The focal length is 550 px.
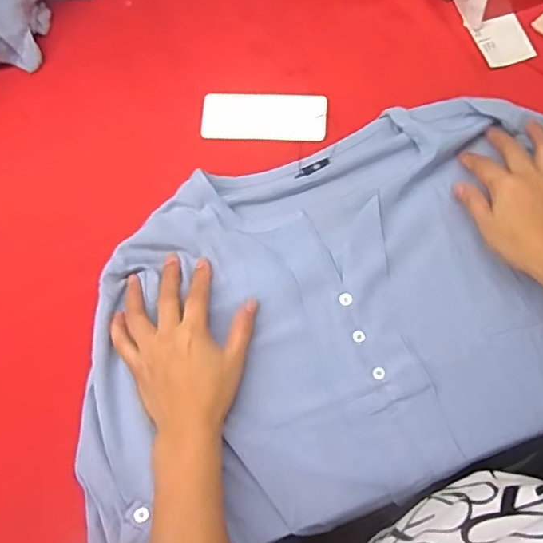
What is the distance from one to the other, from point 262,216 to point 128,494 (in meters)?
0.264

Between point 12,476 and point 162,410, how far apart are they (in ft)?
0.564

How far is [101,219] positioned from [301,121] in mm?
226

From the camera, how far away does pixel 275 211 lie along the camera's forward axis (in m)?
0.517

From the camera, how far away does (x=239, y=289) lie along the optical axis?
0.504 m

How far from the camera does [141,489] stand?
0.463m

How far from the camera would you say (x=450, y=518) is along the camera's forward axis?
316 millimetres

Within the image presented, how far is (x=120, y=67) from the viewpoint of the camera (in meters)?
0.594

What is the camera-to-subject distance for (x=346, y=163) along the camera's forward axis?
20.23 inches

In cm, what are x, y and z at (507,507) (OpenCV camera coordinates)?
(14.4, 14.4, 31.2)

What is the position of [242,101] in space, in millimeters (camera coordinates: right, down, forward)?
(-26, -170, 568)

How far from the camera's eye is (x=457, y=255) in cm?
48.4

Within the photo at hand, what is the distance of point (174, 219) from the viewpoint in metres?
0.521

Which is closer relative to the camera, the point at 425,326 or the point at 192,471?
the point at 192,471

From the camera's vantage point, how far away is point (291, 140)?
1.794ft

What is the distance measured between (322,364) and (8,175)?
36.0cm

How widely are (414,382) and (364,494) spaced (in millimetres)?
103

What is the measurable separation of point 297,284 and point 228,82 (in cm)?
22.6

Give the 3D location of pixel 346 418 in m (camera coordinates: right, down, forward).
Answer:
(0.066, 0.127, 0.462)

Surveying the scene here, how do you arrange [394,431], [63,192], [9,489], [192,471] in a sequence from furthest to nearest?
1. [63,192]
2. [9,489]
3. [394,431]
4. [192,471]

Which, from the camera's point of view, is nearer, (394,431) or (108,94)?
(394,431)

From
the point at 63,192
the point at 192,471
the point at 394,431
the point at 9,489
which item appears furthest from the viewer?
the point at 63,192

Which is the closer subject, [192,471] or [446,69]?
[192,471]
